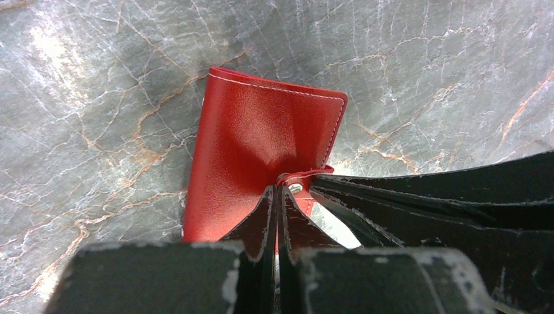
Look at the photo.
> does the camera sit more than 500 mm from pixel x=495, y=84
No
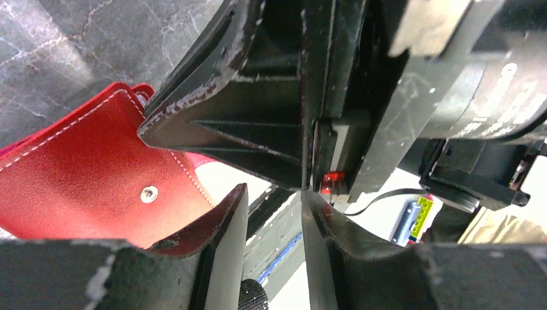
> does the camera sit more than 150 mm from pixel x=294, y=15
No
